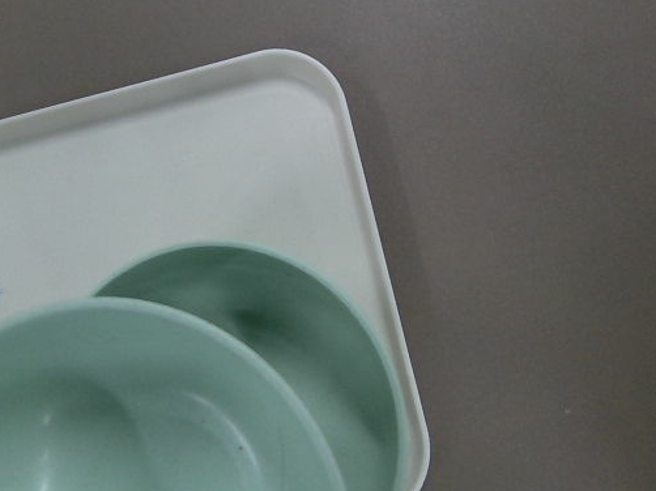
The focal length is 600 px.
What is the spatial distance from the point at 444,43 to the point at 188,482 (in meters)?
0.223

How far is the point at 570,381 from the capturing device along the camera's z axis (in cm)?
27.4

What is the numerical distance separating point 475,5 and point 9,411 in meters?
0.263

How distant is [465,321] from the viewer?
0.916 ft

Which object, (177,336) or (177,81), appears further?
(177,81)

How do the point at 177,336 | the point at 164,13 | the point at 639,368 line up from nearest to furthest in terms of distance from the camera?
the point at 177,336, the point at 639,368, the point at 164,13

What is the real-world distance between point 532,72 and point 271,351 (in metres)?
0.178

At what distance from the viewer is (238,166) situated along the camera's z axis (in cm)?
29.0

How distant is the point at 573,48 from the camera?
28.7 cm

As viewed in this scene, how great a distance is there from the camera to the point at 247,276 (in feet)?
0.889

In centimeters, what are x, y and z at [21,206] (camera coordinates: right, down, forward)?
(-15.4, -1.9, 29.6)

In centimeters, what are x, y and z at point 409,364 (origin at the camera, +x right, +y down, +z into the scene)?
(3.7, 5.4, 27.5)

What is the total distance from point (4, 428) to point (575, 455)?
230 mm

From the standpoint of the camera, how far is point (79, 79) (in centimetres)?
30.1

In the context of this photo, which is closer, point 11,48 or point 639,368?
point 639,368

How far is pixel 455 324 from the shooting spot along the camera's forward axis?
27.9cm

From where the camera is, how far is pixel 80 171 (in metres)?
0.295

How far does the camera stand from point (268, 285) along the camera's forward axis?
27.0 cm

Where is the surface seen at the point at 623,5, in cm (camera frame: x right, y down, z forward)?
(13.8, -11.2, 28.7)

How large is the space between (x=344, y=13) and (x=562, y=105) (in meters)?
0.112

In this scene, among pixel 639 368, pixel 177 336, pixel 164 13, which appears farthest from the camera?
pixel 164 13

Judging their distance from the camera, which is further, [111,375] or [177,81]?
[177,81]

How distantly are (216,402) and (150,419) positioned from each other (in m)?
0.025
